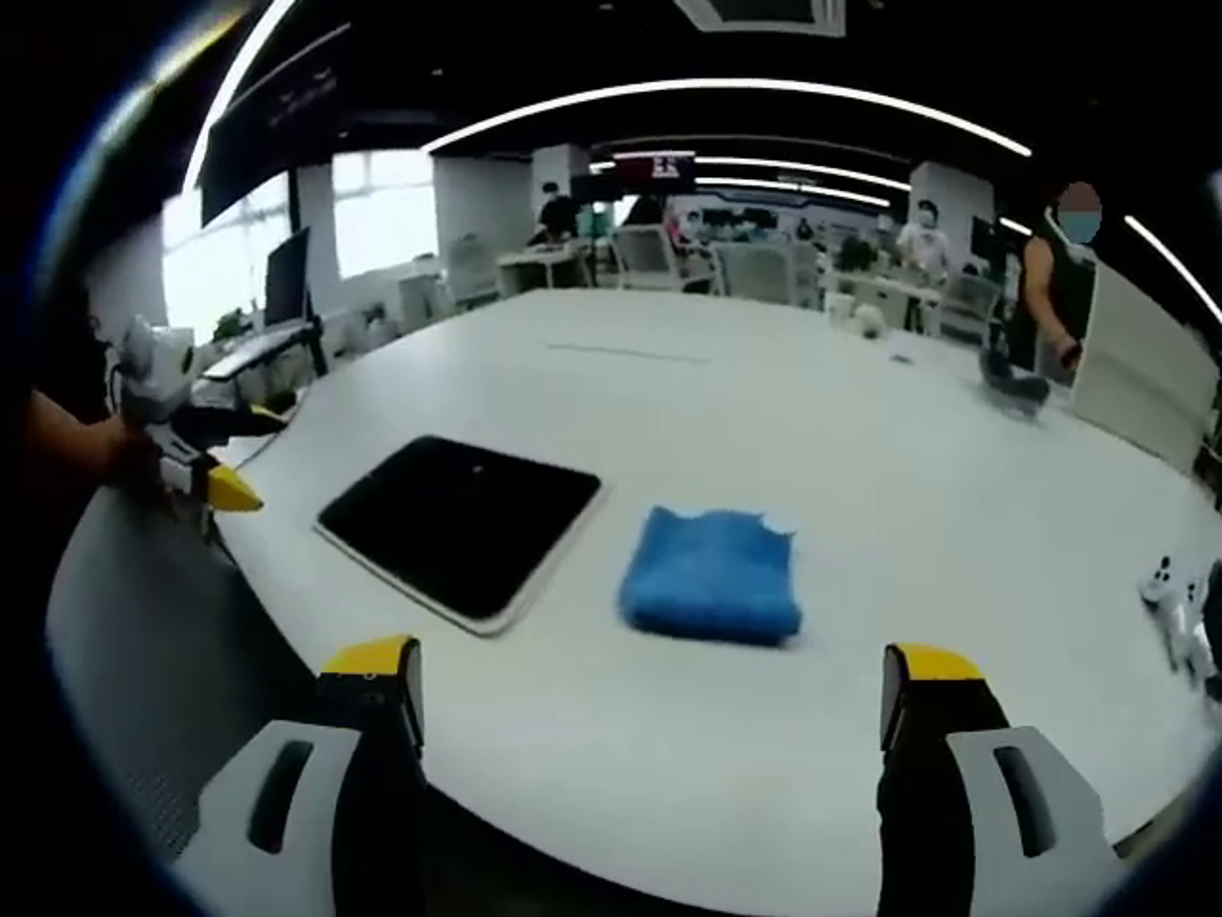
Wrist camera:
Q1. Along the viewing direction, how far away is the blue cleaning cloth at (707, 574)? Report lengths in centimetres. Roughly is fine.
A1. 22cm

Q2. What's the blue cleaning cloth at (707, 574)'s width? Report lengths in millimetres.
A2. 97mm

